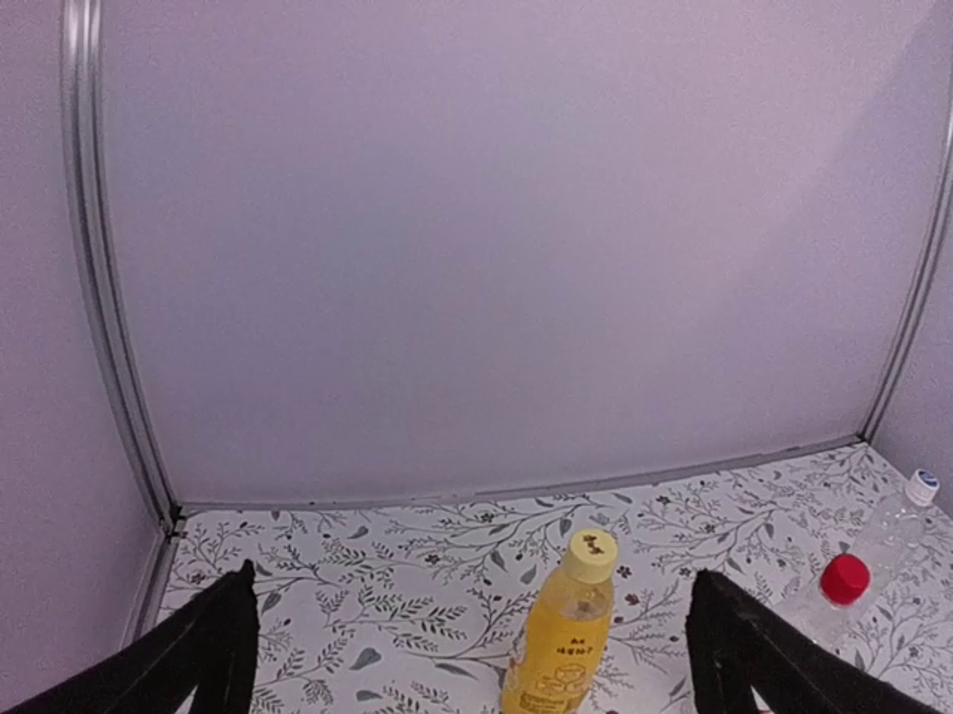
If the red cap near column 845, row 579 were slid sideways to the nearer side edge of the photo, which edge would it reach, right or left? right
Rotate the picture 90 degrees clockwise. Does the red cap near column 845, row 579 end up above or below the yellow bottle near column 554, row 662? below
